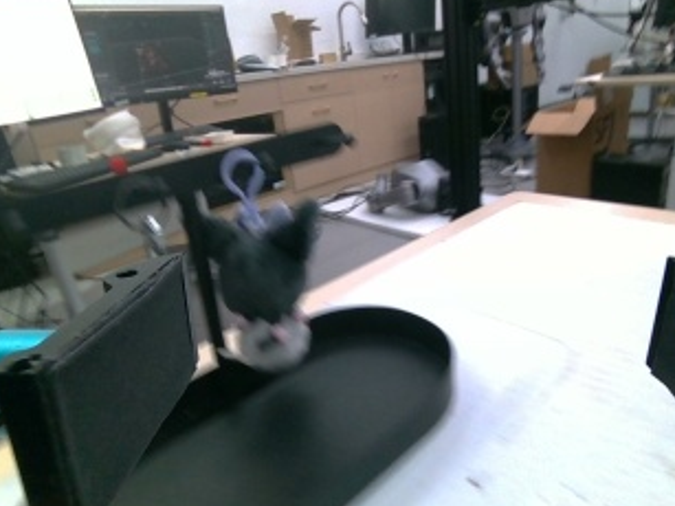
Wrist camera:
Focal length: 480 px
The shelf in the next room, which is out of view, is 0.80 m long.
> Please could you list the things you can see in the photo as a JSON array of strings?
["dark plush-like toy", "purple loop", "black oval tray", "white tabletop", "black gripper jaws", "monitor", "wooden cabinets", "faucet", "cardboard boxes", "black upright post"]
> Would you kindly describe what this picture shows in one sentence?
A slightly blurry view of a workshop or lab shows a dark plush-like toy with a purple loop above a black oval tray by a white tabletop, with a monitor, cabinets and cardboard boxes in the background.
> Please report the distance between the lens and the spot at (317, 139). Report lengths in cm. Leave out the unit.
35.3
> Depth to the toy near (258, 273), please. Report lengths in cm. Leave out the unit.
31.8
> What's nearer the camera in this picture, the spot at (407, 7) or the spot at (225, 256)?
spot at (225, 256)
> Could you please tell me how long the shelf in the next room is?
The shelf in the next room is 0.80 m long.
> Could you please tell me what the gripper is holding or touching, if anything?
The gripper doesn't appear to be holding anything, as its jaws are wide apart with nothing clamped between them.
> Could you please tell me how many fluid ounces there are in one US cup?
8 fluid ounces
